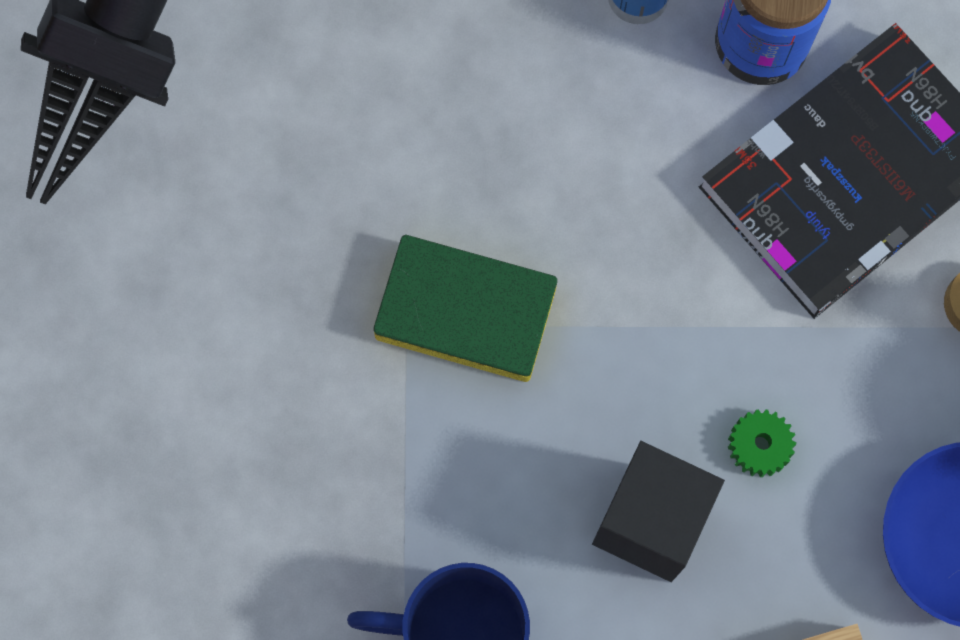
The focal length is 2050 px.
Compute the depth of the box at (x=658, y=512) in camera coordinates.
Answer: About 1.28 m.
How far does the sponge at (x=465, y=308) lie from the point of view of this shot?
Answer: About 1.38 m.
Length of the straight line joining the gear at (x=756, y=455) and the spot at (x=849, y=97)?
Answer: About 0.26 m.
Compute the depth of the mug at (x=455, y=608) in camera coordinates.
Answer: About 1.35 m.
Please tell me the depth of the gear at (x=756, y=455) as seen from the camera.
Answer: About 1.36 m.
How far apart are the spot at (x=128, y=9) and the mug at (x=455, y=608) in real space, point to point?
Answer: About 0.45 m.
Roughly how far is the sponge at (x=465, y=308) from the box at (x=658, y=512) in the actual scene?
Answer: About 0.20 m.
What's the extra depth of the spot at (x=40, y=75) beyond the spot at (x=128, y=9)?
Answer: About 0.25 m.
